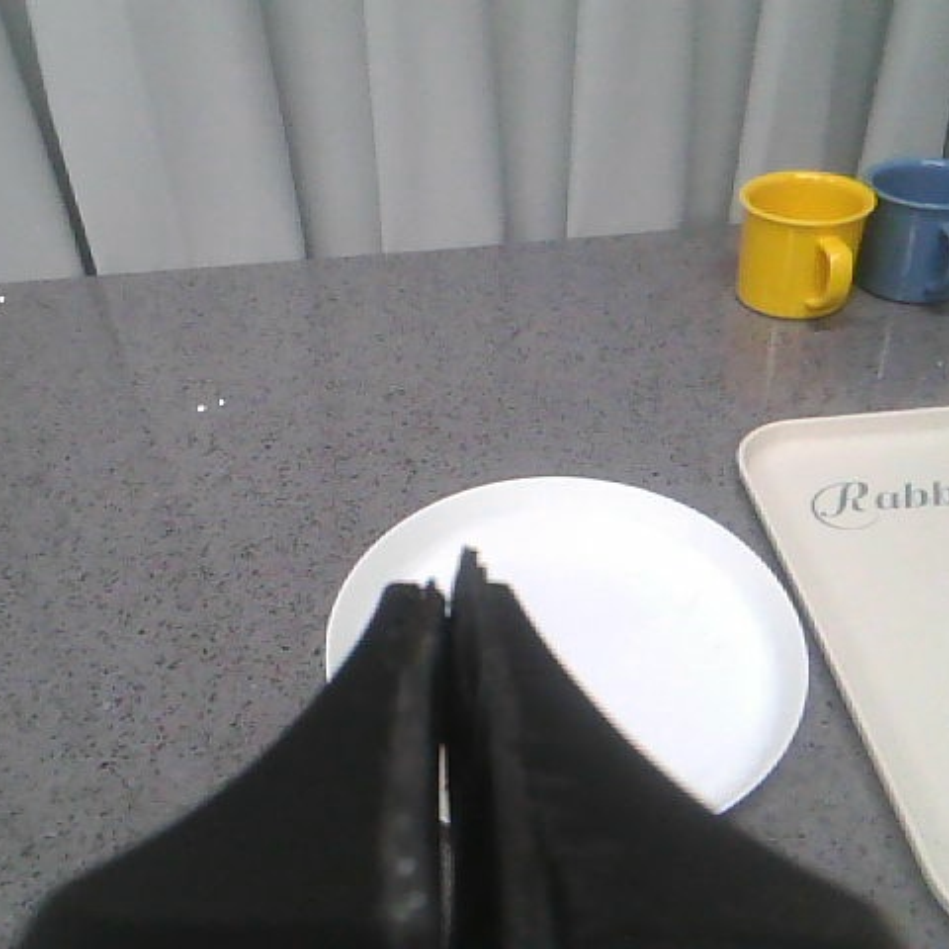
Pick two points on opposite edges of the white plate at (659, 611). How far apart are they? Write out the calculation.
Physical size ≈ 18.4 cm
Opposite edges: (376, 543), (805, 694)
Size in pixels = √((805 - 376)² + (694 - 543)²) = 455 px
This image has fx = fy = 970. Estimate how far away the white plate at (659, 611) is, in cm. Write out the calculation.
Distance from the camera = focal length × physical size / size in pixels = 970 × 18.4 / 455 = 39.2 cm
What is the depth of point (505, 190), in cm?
69.9
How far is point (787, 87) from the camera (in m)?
0.647
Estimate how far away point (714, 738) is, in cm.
36.2
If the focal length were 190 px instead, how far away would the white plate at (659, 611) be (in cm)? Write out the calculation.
Distance from the camera = focal length × physical size / size in pixels = 190 × 18.4 / 455 = 7.7 cm
